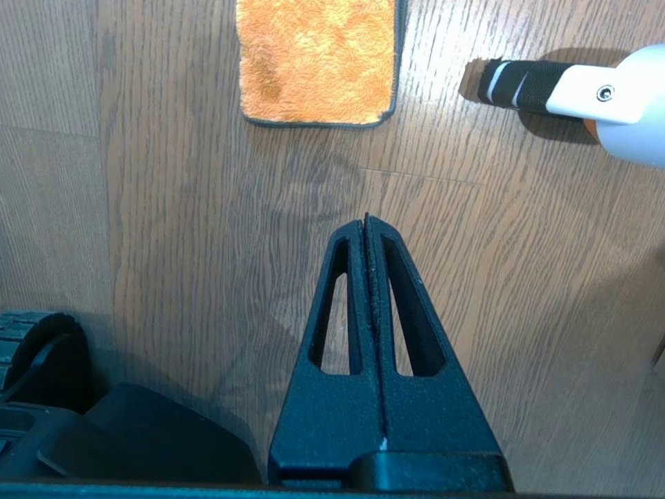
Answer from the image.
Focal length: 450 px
(1) What's the depth to pixel [25, 112]?
A) 41.9 cm B) 22.5 cm C) 78.1 cm
Solution: A
(2) What's nearer the camera in this picture, pixel [160, 337] or pixel [440, 153]?
A) pixel [160, 337] B) pixel [440, 153]
Solution: B
(3) distance from camera to pixel [485, 324]?
A) 97.9 cm B) 49.1 cm C) 388.5 cm D) 195.0 cm
Solution: B
(4) Need depth of pixel [302, 291] from the camera.
A) 48.0 cm B) 90.9 cm
Solution: A
